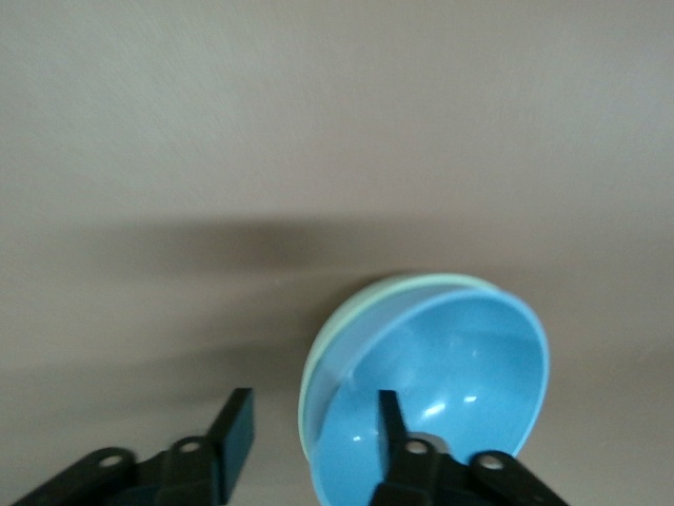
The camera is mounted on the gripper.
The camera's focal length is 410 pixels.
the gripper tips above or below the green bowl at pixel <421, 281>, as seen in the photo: below
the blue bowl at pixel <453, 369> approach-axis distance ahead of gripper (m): 0.077
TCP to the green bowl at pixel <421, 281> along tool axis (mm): 60
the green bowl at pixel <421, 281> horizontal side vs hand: right
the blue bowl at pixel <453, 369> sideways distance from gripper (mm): right by 77
